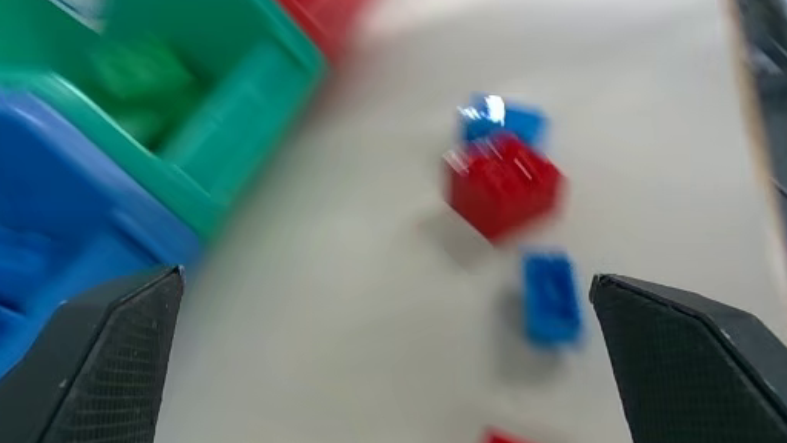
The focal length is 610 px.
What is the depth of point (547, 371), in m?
0.179
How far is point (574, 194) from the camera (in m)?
0.234
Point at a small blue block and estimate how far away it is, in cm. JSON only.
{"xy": [488, 116], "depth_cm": 24.8}
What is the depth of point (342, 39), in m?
0.280
